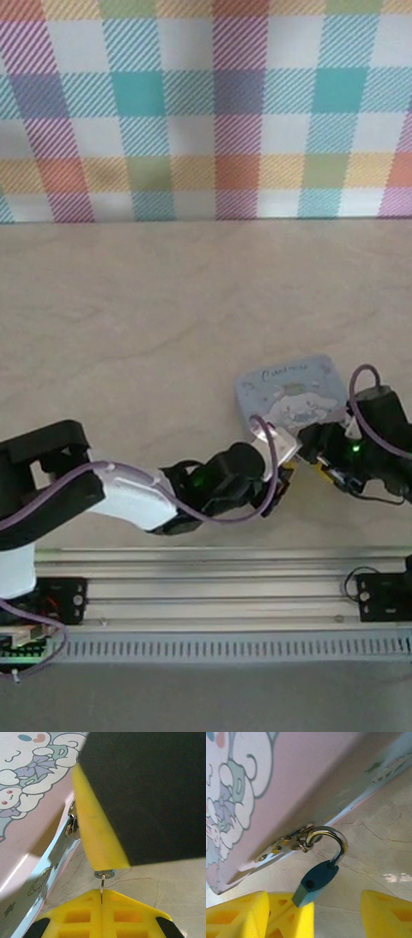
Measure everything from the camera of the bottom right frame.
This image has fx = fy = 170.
| closer to viewer the surface at (380, 880) vs the padlock at (316, 879) | The padlock at (316, 879). |
| the surface at (387, 861)/the surface at (237, 887) farther from lens | The surface at (237, 887). |
| deeper of the surface at (377, 799) and the surface at (372, 901) | The surface at (377, 799). |
| point-to-point distance the surface at (237, 887)–the padlock at (316, 879) | 28 cm. |
| point-to-point distance the surface at (372, 901)–the surface at (387, 861) | 4 cm. |
| the surface at (277, 882) → the surface at (380, 880) length | 13 cm. |
| the surface at (277, 882) z-depth | 21 cm. |
